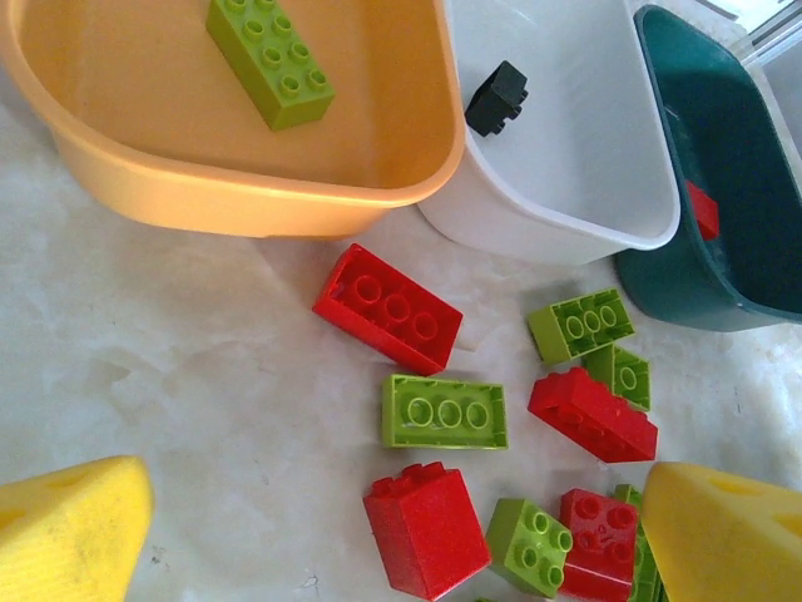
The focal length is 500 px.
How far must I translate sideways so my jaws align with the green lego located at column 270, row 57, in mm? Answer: Roughly 60 mm left for the green lego located at column 270, row 57.
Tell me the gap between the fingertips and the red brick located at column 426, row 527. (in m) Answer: Distance is 0.106 m.
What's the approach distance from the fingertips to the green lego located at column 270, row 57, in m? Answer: 0.189 m or so.
